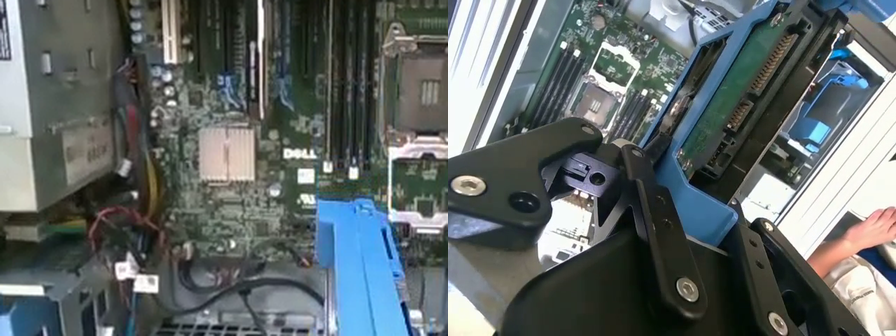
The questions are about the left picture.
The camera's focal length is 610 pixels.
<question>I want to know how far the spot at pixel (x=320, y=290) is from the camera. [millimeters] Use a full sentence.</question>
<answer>From the lens, the spot at pixel (x=320, y=290) is about 526mm away.</answer>
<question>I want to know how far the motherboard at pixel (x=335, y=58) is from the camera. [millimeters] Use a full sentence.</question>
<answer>From the lens, the motherboard at pixel (x=335, y=58) is about 463mm away.</answer>
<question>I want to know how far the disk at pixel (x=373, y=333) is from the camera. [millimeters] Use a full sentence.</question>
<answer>From the lens, the disk at pixel (x=373, y=333) is about 143mm away.</answer>
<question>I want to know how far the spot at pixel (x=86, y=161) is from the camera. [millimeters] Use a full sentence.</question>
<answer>From the lens, the spot at pixel (x=86, y=161) is about 442mm away.</answer>
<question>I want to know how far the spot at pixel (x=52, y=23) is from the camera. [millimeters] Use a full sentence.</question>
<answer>From the lens, the spot at pixel (x=52, y=23) is about 387mm away.</answer>
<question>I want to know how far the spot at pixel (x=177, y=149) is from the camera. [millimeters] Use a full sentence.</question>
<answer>From the lens, the spot at pixel (x=177, y=149) is about 505mm away.</answer>
